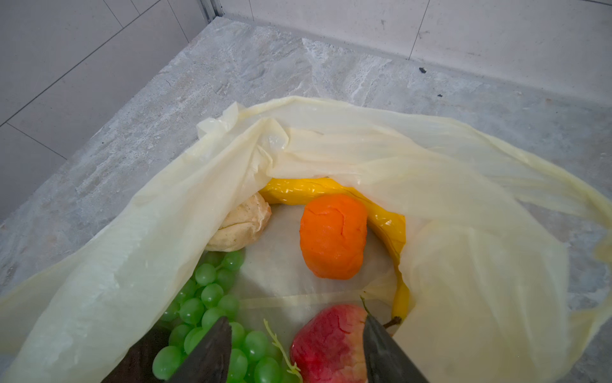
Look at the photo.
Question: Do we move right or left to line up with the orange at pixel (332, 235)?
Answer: right

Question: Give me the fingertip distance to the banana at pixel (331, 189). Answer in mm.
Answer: about 118 mm

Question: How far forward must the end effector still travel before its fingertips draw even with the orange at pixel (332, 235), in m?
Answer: about 0.070 m

